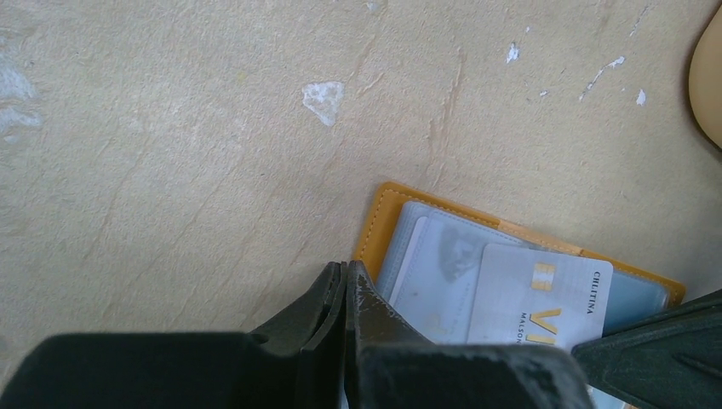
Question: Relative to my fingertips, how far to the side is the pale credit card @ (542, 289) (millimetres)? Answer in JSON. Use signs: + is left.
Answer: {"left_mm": -81}

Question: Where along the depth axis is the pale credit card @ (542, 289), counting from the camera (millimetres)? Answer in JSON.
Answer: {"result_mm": 152}

